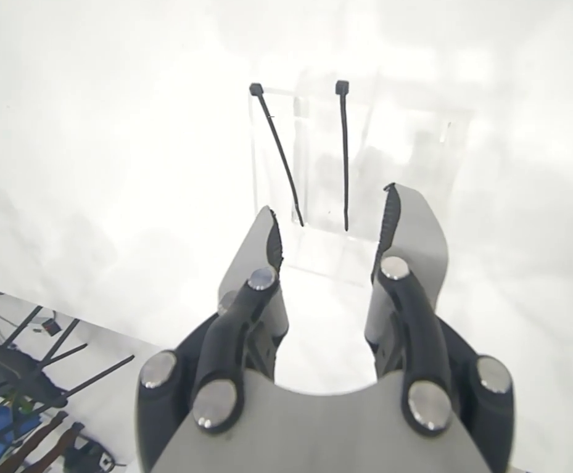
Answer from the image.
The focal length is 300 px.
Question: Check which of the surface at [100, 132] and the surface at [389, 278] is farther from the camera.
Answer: The surface at [100, 132], it's more distant.

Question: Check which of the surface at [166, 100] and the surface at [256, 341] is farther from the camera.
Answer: The surface at [166, 100], it's more distant.

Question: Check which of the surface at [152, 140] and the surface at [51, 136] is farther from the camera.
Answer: The surface at [51, 136], it's more distant.

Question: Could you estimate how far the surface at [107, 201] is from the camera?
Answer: The camera is 0.280 m from the surface at [107, 201].

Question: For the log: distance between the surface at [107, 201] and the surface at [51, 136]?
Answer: That's roughly 0.067 m.

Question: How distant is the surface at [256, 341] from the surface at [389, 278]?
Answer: Around 0.039 m, point to point.

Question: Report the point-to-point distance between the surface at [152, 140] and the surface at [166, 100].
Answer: 0.036 m or so.

